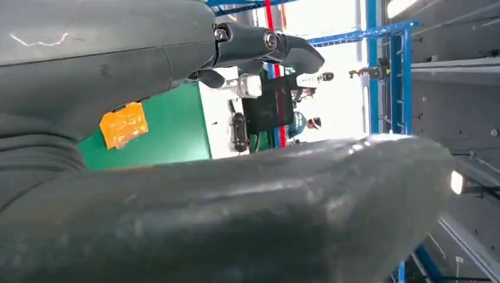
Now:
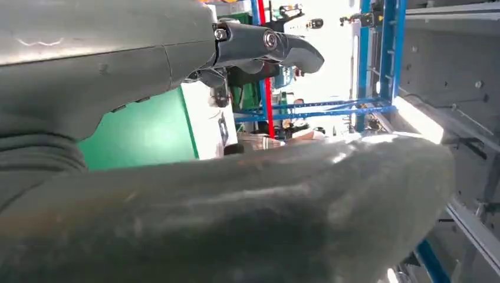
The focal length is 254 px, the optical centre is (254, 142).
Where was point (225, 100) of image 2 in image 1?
[244, 145]
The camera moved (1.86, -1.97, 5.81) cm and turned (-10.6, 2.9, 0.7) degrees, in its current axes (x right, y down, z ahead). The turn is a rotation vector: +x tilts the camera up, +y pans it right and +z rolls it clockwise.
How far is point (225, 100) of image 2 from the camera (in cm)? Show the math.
Same point in image 1: (244, 145)
Lens distortion: small
Corrected for the turn = (244, 145) rotated by (10.6, -2.9, -0.7) degrees = (231, 98)
Parallax in x = 231 − 225 = 6 px, too small to triangulate
Depth ≈ 109.8 cm
